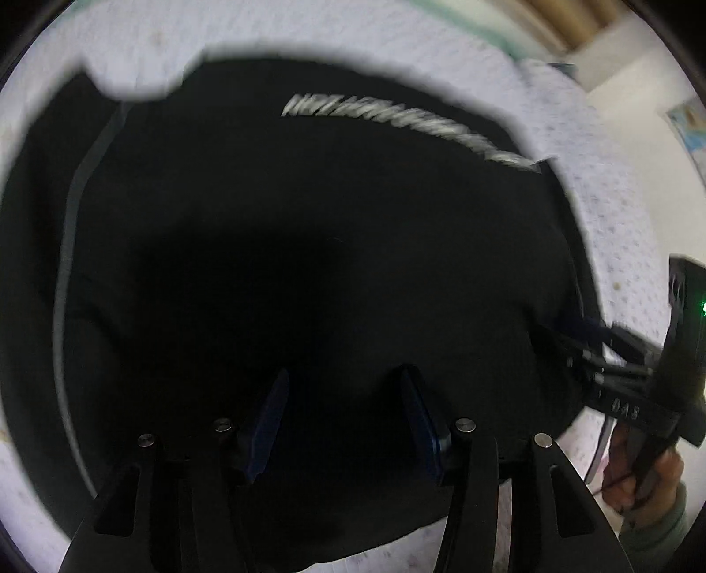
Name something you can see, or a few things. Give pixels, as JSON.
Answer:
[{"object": "bed sheet", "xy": [618, 185]}]

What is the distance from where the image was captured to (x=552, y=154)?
1.513 feet

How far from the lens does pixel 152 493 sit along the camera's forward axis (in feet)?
0.142
